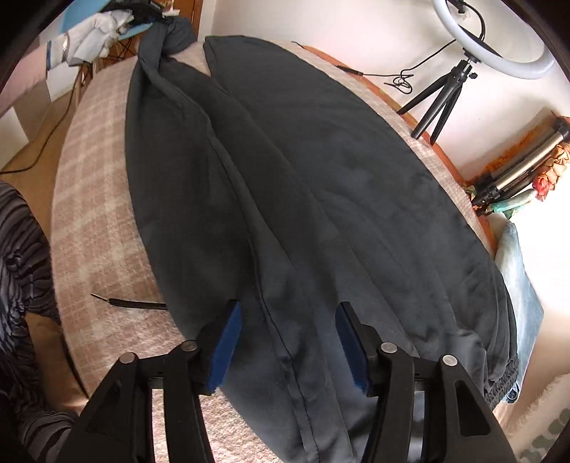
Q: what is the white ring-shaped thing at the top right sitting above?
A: it's above a small black tripod.
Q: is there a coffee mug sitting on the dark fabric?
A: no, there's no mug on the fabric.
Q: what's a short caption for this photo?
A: dark garment spread on a checked tablecloth
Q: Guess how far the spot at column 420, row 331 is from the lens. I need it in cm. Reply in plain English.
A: Relative to the camera, the spot at column 420, row 331 sits at a depth of 16.2 centimeters.
